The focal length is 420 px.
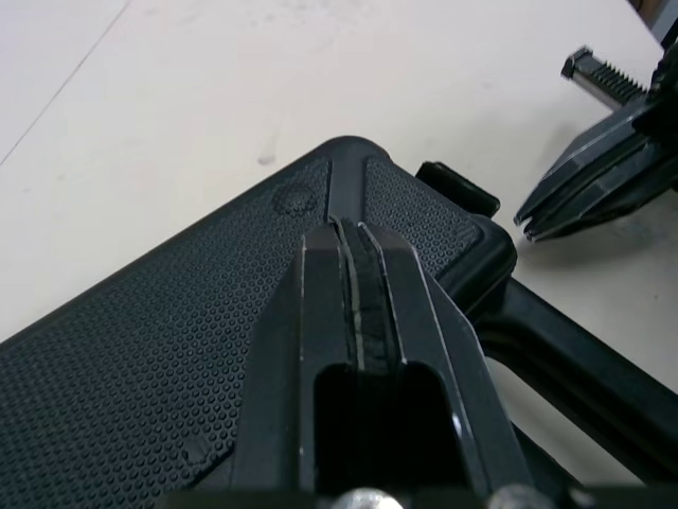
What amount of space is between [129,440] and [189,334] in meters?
0.03

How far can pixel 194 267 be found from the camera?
0.371 feet

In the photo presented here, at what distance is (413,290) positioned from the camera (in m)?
0.07

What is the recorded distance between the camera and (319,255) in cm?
7.0

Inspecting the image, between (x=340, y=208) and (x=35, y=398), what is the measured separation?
0.292 ft

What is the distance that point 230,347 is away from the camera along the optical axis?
0.10 m

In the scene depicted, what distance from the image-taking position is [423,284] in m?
0.07

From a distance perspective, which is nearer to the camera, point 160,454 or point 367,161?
point 160,454

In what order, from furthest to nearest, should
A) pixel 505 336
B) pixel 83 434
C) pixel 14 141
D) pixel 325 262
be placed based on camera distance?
pixel 14 141, pixel 505 336, pixel 83 434, pixel 325 262

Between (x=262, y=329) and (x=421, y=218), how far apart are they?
0.224 ft

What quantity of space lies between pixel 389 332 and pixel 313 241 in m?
0.02

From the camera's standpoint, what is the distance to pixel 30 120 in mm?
287

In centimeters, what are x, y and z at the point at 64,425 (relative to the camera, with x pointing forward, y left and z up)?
(9.1, 6.2, -3.8)

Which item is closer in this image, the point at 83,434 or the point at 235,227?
the point at 83,434

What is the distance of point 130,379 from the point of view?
0.312 feet

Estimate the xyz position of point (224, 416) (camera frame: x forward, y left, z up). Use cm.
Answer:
(8.8, 2.5, -3.5)

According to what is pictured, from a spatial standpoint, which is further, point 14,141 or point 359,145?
point 14,141

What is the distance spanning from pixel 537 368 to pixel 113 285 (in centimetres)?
12.0

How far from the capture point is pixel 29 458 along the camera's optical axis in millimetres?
89

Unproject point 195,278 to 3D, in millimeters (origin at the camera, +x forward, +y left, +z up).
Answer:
(110, 39, -6)

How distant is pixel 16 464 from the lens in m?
0.09

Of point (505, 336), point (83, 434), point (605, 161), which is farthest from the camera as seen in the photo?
point (605, 161)

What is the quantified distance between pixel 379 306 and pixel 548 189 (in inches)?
5.10
